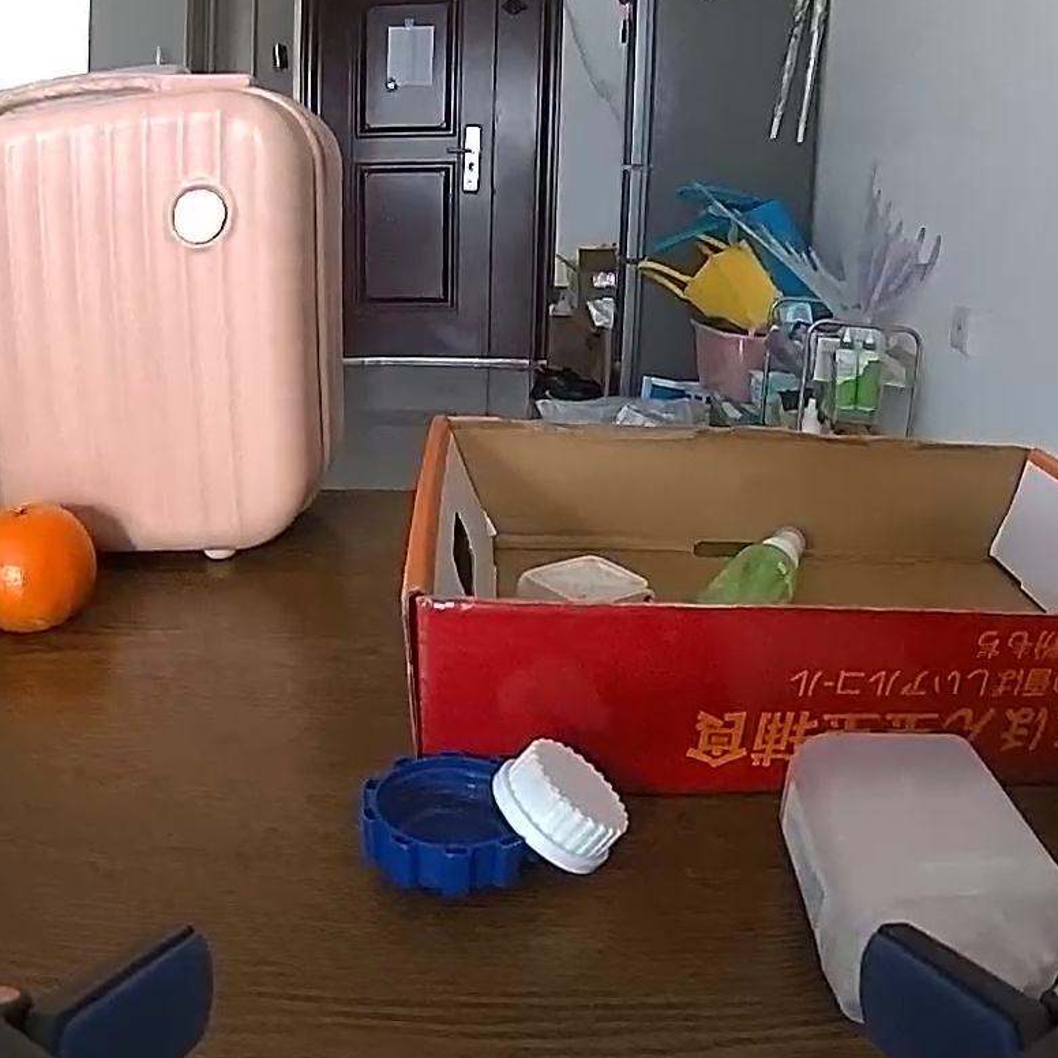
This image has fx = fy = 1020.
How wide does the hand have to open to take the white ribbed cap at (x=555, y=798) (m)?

Approx. 0.038m

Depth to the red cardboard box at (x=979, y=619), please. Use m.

Approx. 0.307m

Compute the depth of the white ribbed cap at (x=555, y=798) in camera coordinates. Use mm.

Approx. 283mm

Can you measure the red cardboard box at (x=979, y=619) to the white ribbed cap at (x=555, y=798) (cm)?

Approx. 14.8cm

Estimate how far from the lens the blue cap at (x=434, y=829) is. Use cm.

Approx. 30.0cm

